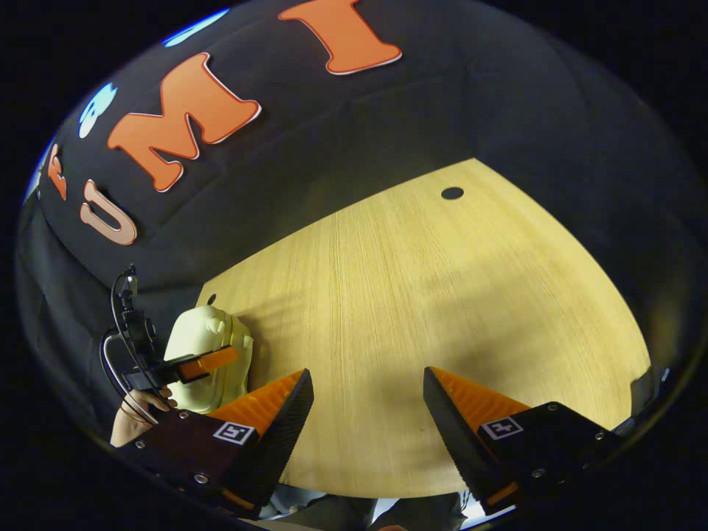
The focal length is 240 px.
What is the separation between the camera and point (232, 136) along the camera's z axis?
1.242ft

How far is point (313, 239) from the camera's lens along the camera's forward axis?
60.5cm

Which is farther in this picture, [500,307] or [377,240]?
[377,240]

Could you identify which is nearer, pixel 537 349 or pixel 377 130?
pixel 537 349

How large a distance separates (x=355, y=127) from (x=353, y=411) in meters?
0.60

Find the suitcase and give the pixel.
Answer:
(197, 335)

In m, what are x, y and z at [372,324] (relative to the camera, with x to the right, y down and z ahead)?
(0.029, 0.108, 0.368)

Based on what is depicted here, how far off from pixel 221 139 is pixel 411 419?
65.3 cm

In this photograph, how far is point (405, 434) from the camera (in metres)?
0.23

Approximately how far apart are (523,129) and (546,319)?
21.23 inches

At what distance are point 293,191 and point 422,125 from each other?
0.36m

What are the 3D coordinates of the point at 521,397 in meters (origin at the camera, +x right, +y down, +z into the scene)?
(0.201, 0.178, 0.187)

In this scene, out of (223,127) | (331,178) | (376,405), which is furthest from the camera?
(331,178)

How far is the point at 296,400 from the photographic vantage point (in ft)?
0.37

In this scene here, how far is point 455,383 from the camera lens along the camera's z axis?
0.374 feet

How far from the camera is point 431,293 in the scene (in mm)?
359

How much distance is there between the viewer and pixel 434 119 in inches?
17.00

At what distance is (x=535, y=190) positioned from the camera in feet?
1.72
